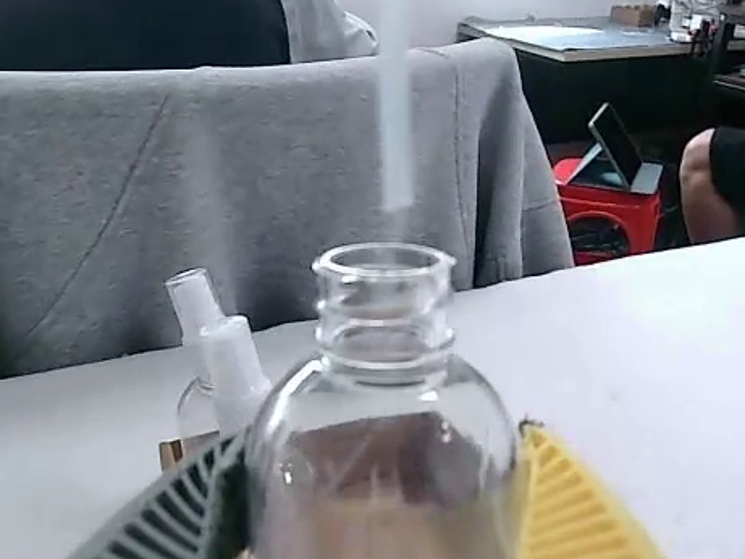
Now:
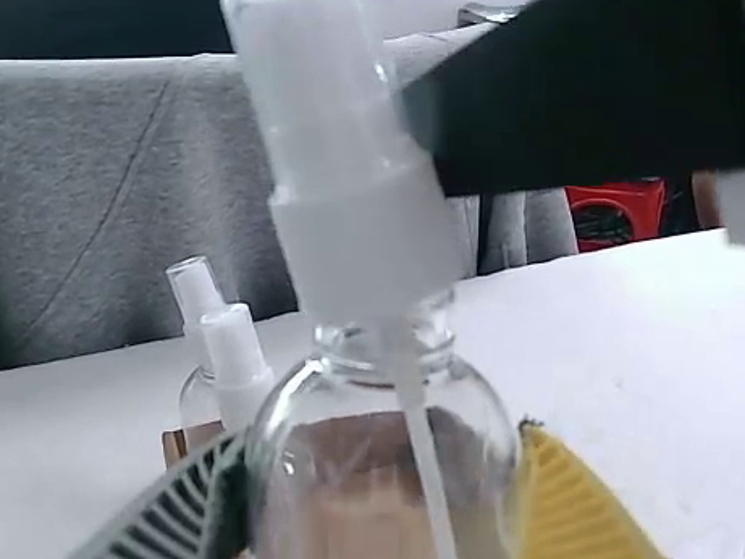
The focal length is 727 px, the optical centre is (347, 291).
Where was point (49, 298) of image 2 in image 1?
[47, 307]
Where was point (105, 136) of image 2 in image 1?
[106, 147]
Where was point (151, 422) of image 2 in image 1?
[148, 432]
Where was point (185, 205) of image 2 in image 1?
[183, 216]
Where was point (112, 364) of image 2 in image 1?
[109, 373]
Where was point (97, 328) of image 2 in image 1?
[95, 338]
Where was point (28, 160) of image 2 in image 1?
[28, 170]
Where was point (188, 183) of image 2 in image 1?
[187, 194]
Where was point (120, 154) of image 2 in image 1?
[120, 165]
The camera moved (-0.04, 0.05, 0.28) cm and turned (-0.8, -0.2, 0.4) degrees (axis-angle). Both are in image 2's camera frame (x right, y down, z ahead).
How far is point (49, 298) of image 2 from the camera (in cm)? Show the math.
Match in image 1: (47, 307)
Lens distortion: small
Corrected for the turn = (47, 307) rotated by (0.8, 0.2, -0.4) degrees = (50, 299)
Parallax in x = 50 − 49 = 1 px, too small to triangulate
Estimated depth ≈ 52.5 cm
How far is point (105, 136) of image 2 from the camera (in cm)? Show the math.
Match in image 1: (106, 147)
Lens distortion: small
Corrected for the turn = (106, 147) rotated by (0.8, 0.2, -0.4) degrees = (107, 138)
Parallax in x = 107 − 105 = 2 px, too small to triangulate
Estimated depth ≈ 48.9 cm
